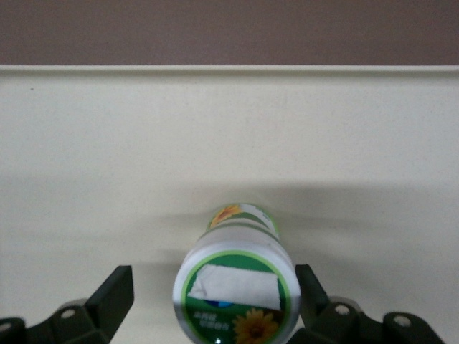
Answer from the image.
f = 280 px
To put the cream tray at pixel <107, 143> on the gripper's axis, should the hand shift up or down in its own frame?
It's up in the gripper's frame.
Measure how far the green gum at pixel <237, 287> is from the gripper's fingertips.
I estimate 4.3 cm.
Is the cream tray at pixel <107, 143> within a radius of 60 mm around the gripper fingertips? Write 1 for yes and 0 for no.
0
